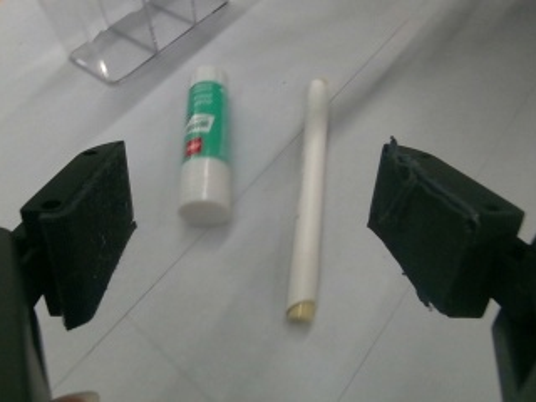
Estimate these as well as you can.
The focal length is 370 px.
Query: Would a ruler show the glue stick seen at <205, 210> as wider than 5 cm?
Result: no
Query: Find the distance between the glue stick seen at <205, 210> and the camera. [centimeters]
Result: I'd say 17.5 cm.
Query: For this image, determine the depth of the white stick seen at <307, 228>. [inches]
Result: 6.8 in from the camera.
